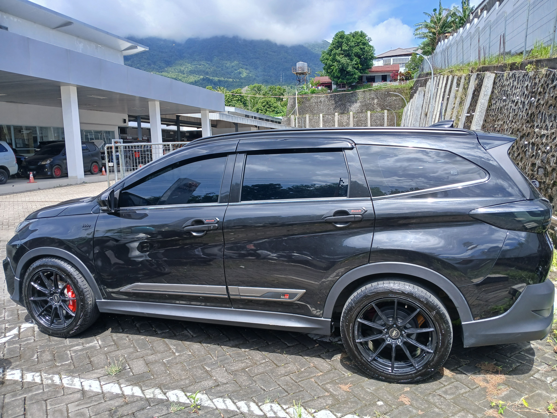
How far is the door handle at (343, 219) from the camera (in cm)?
266.1
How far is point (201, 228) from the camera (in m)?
2.939
